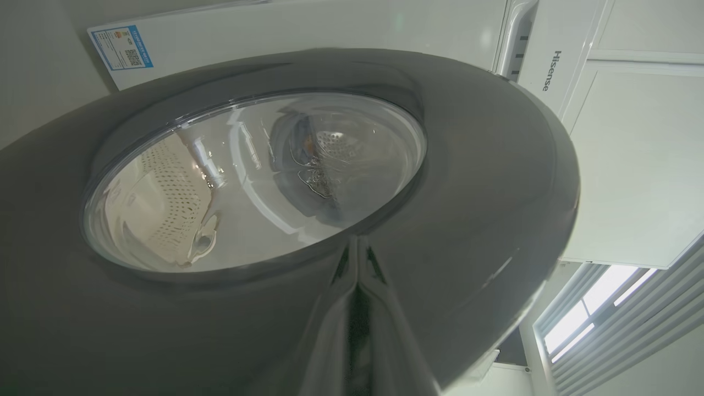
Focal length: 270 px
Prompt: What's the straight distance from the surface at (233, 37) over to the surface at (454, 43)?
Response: Straight line: 32.0cm.

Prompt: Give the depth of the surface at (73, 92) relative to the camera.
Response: Maybe 43.9cm.

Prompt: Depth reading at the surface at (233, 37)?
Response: Maybe 39.8cm.

